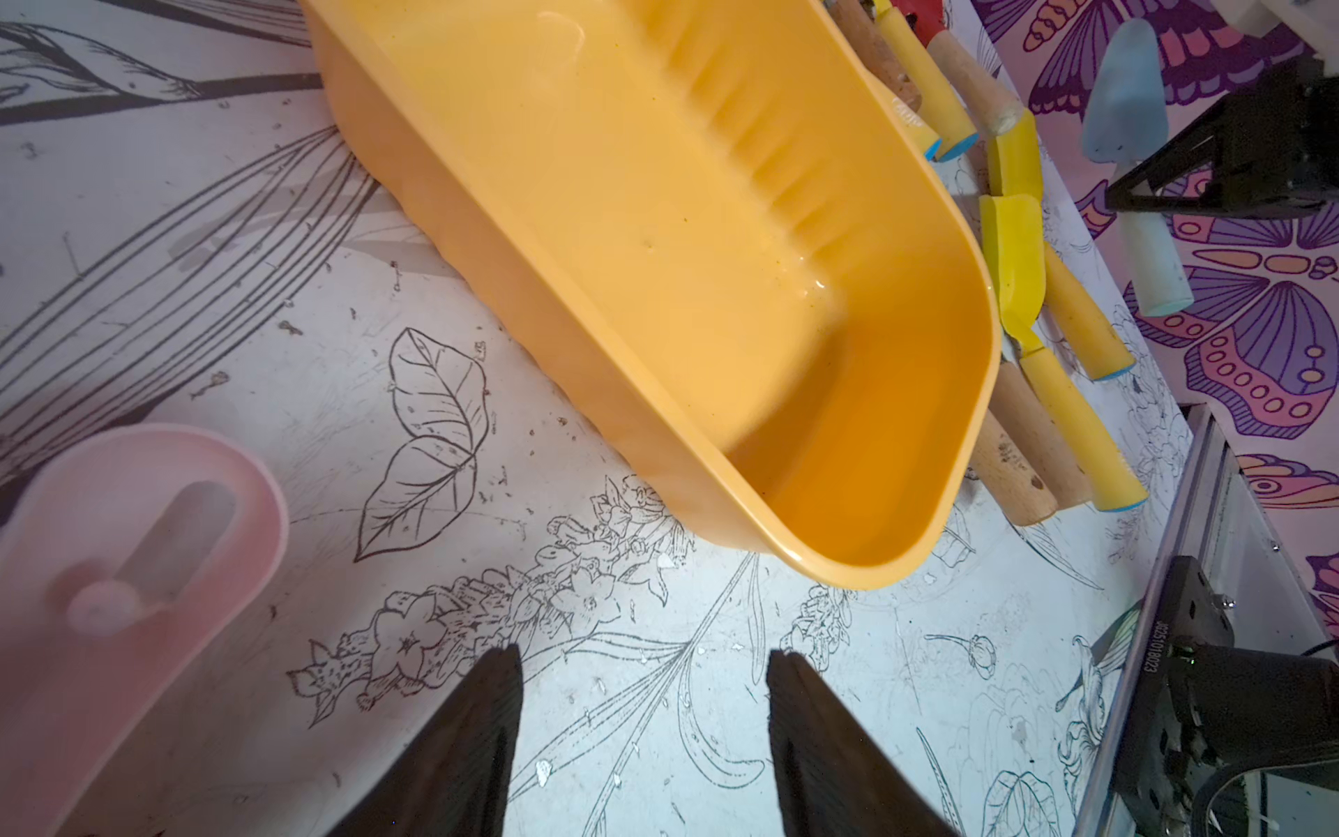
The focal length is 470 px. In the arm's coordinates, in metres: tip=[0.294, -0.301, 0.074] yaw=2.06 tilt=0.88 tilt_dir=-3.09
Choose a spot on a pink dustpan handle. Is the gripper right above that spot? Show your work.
Pink dustpan handle: at (91, 684)
Where the gripper would land: (558, 637)
Offset right in the picture ~ -0.094 m
Offset up in the picture ~ 0.002 m
Picture right, in the arm's axes = (cos(yaw), sin(yaw)) = (cos(2.06), sin(2.06)) = (-0.470, 0.883)
Picture up, in the arm's axes = (-sin(yaw), cos(yaw)) = (-0.883, -0.470)
Move = offset right * picture right + offset up * picture up = -0.094 * (-0.470, 0.883) + 0.002 * (-0.883, -0.470) = (0.042, -0.084) m
Goal = tip + move = (0.294, -0.301) + (0.042, -0.084) = (0.336, -0.385) m
Distance to move = sqrt(0.042**2 + (-0.084)**2) = 0.094 m
Lined up (within 0.02 m)? 0.094 >= 0.02, so no
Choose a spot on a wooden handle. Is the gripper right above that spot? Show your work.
Wooden handle: at (1025, 420)
Where the gripper would land: (558, 637)
Offset right in the picture ~ 0.252 m
Offset up in the picture ~ 0.092 m
Picture right, in the arm's axes = (cos(yaw), sin(yaw)) = (cos(2.06), sin(2.06)) = (-0.470, 0.883)
Picture up, in the arm's axes = (-sin(yaw), cos(yaw)) = (-0.883, -0.470)
Move = offset right * picture right + offset up * picture up = 0.252 * (-0.470, 0.883) + 0.092 * (-0.883, -0.470) = (-0.200, 0.179) m
Goal = tip + move = (0.294, -0.301) + (-0.200, 0.179) = (0.094, -0.122) m
Distance to move = sqrt((-0.200)**2 + 0.179**2) = 0.268 m
Lined up (within 0.02 m)? 0.268 >= 0.02, so no
